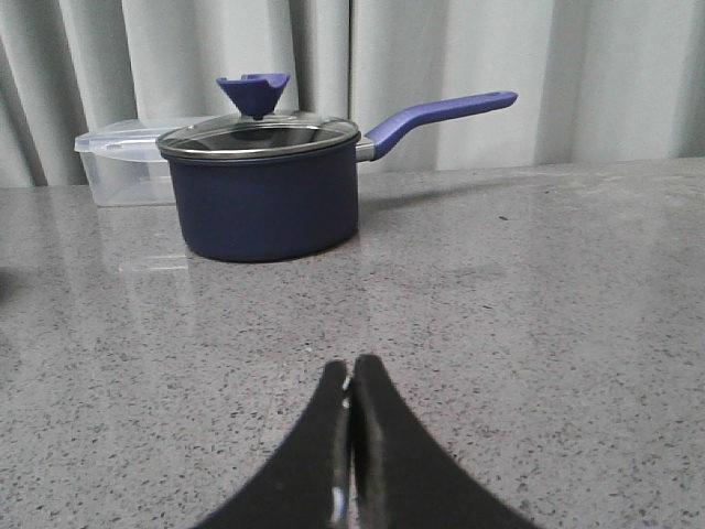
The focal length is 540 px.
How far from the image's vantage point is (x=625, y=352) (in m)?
0.289

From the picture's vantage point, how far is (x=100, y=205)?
608 mm

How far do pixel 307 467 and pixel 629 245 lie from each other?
1.356 feet

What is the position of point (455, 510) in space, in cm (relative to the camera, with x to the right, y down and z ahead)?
(1.2, 3.0, 6.2)

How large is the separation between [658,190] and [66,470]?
54.9 centimetres

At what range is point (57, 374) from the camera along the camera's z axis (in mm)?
302

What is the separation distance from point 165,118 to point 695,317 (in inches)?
24.14

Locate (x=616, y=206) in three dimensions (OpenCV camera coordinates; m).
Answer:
(0.247, -0.042, 0.504)

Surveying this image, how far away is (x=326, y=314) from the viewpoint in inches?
13.59

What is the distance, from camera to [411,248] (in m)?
0.440

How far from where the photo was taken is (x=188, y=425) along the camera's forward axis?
0.837ft

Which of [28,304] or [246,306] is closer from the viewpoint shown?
[246,306]

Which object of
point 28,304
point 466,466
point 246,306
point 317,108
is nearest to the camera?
point 466,466

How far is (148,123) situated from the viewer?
25.57 inches

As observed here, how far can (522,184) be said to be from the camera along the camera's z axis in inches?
23.24

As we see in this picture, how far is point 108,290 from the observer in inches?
15.75

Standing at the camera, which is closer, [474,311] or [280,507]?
[280,507]

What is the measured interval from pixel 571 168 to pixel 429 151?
166 millimetres

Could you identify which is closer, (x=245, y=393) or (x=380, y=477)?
(x=380, y=477)

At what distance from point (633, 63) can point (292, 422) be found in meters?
0.579

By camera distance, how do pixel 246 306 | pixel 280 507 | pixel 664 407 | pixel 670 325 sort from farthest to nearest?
1. pixel 246 306
2. pixel 670 325
3. pixel 664 407
4. pixel 280 507

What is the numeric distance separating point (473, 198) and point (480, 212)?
0.134 ft

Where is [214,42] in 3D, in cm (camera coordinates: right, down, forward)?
(-16.4, -25.5, 66.6)
